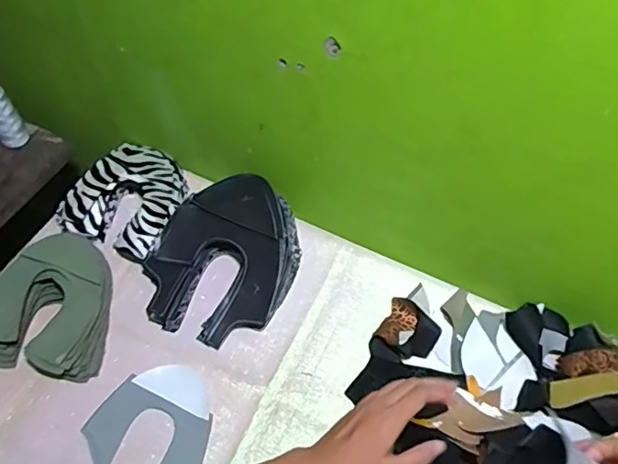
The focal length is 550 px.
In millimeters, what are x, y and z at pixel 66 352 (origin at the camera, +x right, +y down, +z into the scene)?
(-309, 154, 703)

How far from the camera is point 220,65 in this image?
0.736 m

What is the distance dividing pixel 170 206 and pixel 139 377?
10.08 inches

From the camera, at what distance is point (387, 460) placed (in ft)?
1.577

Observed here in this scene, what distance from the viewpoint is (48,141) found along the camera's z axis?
3.216ft

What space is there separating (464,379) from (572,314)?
0.176 metres

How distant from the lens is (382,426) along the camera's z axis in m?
0.485

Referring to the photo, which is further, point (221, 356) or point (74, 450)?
point (221, 356)

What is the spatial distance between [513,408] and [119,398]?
0.517 metres

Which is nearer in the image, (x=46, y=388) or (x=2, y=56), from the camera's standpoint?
(x=46, y=388)

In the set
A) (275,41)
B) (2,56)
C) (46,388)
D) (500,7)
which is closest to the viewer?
(500,7)

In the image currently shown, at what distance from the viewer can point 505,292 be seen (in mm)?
810

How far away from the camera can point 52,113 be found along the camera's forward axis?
1001 mm

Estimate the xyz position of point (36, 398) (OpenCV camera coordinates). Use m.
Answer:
(-0.357, 0.218, 0.720)

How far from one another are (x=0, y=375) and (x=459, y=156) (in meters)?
0.663

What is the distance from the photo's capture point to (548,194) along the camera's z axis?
0.647m

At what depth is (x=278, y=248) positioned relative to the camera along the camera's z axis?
2.544ft

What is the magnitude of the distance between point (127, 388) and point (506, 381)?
1.659ft

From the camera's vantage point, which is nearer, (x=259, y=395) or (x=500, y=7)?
(x=500, y=7)

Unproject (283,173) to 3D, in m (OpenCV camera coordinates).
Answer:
(-0.038, -0.088, 0.833)

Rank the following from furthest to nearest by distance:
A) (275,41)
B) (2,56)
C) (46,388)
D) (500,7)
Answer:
(2,56) > (46,388) > (275,41) > (500,7)

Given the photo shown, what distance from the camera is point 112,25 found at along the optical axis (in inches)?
31.08

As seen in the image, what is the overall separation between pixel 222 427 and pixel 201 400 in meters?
0.046
